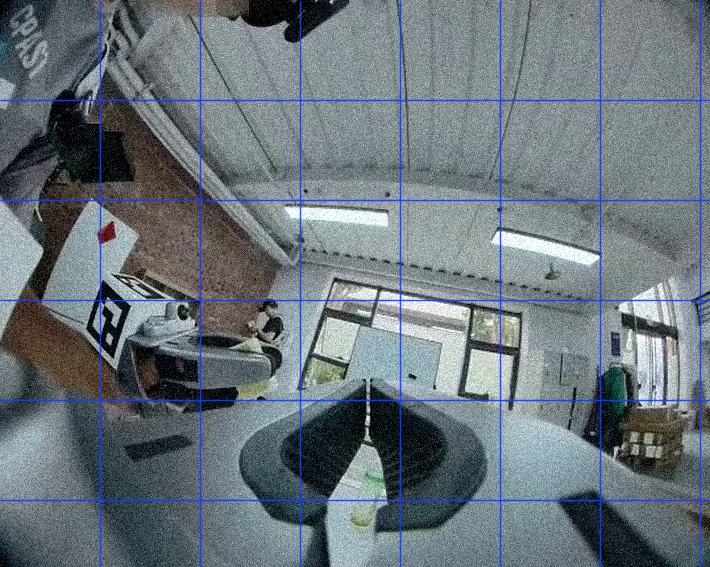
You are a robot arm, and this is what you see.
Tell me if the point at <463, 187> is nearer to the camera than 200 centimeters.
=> yes
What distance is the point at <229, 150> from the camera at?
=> 191 centimeters
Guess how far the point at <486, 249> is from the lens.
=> 222 centimeters
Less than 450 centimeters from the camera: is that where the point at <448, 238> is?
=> yes
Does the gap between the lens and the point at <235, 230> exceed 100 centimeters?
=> yes
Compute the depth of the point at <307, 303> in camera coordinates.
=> 357 centimeters
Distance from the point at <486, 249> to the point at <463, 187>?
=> 118 centimeters
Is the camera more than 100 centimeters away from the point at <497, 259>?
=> yes
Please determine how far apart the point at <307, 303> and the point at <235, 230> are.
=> 171 centimeters
